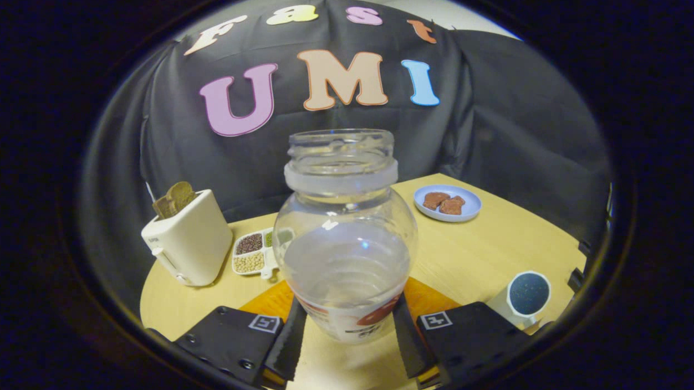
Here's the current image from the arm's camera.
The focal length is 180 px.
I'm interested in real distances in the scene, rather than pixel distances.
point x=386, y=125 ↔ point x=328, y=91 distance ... 25.9 centimeters
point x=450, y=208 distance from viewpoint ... 39.3 centimeters
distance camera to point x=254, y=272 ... 24.3 centimeters
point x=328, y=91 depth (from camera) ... 52.4 centimeters
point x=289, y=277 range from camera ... 7.2 centimeters
